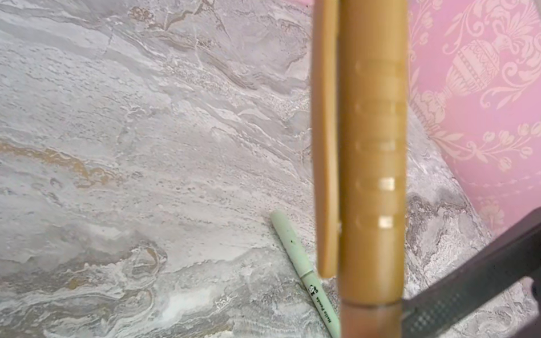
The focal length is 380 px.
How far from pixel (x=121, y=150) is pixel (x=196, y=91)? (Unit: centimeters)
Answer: Around 10.2 cm, point to point.
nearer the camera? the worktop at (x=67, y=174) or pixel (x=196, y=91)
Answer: The worktop at (x=67, y=174) is closer to the camera.
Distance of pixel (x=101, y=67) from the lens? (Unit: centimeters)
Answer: Somewhere near 35.1 cm.
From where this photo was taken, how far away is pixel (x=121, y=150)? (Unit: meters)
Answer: I'd estimate 0.313 m.
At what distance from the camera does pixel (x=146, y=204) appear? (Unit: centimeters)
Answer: Roughly 29.7 cm from the viewpoint.
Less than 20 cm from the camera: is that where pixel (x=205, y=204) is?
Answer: no
